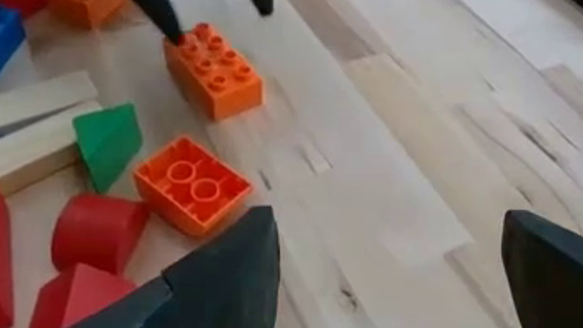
Could you tell me the width of the orange brick?
[a] 43 mm
[b] 20 mm
[a]
